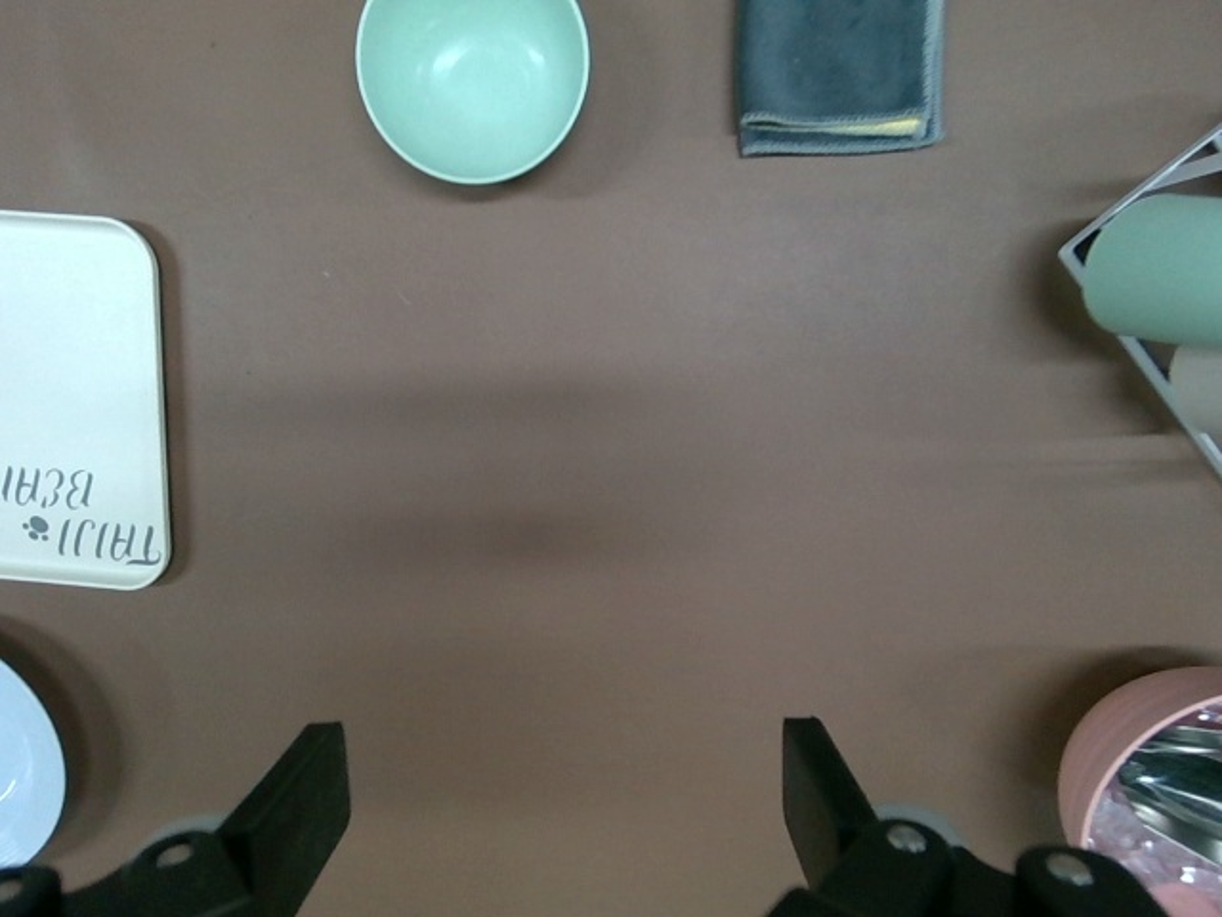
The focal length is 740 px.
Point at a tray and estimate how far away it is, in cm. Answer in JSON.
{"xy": [83, 419], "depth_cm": 52.8}
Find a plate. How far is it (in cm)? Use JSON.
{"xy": [31, 753], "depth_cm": 55.9}
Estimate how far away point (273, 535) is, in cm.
53.7
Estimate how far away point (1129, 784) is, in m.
0.48
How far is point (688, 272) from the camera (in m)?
0.48
